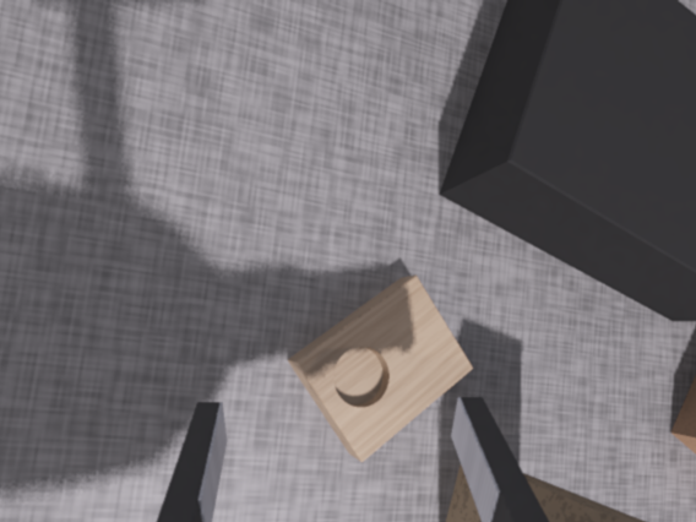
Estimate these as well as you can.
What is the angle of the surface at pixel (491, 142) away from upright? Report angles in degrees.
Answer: 0°
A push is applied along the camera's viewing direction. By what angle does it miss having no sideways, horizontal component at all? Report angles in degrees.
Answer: 22°
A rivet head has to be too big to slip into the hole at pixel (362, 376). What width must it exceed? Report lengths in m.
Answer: 0.024 metres
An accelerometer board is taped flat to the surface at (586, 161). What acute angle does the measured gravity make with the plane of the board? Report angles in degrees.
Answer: 90°
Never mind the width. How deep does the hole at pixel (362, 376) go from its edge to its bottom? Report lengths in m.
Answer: 0.006 metres
